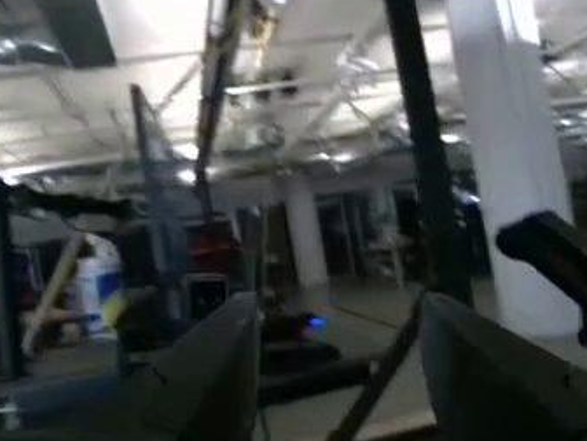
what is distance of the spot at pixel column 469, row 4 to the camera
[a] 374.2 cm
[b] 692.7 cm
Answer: a
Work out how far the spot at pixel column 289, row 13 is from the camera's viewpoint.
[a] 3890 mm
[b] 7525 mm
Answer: a
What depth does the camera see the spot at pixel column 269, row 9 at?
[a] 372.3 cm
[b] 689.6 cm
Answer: a
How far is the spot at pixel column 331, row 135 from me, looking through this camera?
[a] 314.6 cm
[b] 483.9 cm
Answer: b
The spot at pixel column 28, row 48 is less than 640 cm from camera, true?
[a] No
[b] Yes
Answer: b
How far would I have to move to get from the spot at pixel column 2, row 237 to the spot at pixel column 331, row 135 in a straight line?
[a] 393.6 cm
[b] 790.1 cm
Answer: a
